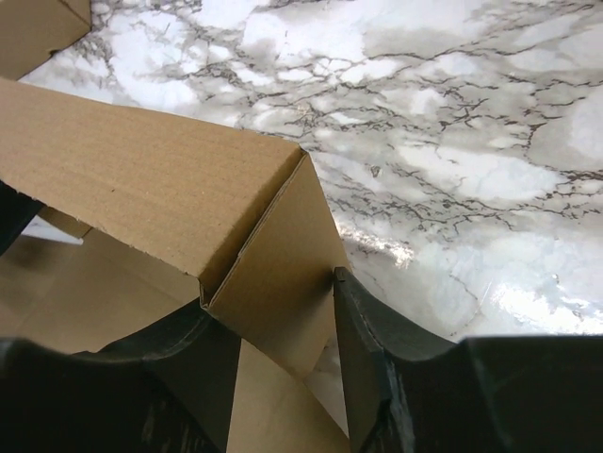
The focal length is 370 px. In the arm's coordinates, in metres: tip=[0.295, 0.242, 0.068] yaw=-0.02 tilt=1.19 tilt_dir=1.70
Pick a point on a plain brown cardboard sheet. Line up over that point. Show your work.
Plain brown cardboard sheet: at (219, 205)
Where the gripper would land: (288, 277)
Gap right in the picture: about 0.006 m (measured in the arm's xy plane; from this camera angle, the point appears left of the landing spot)
Gap up in the picture: about 0.009 m
Picture right, in the arm's axes = (cos(yaw), sin(yaw)) = (cos(-0.02), sin(-0.02)) = (1.000, -0.020)
Picture up, in the arm's axes = (-sin(yaw), cos(yaw)) = (0.020, 1.000)
Move = gap right * picture right + gap up * picture up = 0.006 * (1.000, -0.020) + 0.009 * (0.020, 1.000) = (0.006, 0.009) m
Goal = tip + move = (0.295, 0.242) + (0.006, 0.009) = (0.301, 0.251) m
Distance to move = sqrt(0.006^2 + 0.009^2) = 0.011 m
Already lined up (within 0.02 m)? 0.011 < 0.02, so yes
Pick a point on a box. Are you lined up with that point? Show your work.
Box: at (36, 27)
Where the gripper would land: (288, 277)
Gap right in the picture: about -0.240 m
Gap up in the picture: about 0.228 m
Picture right, in the arm's axes = (cos(yaw), sin(yaw)) = (cos(-0.02), sin(-0.02)) = (1.000, -0.020)
Picture up, in the arm's axes = (-sin(yaw), cos(yaw)) = (0.020, 1.000)
Move = gap right * picture right + gap up * picture up = -0.240 * (1.000, -0.020) + 0.228 * (0.020, 1.000) = (-0.235, 0.233) m
Goal = tip + move = (0.295, 0.242) + (-0.235, 0.233) = (0.060, 0.475) m
Distance to move = sqrt((-0.235)^2 + 0.233^2) = 0.331 m
Lined up (within 0.02 m)? 0.331 >= 0.02, so no
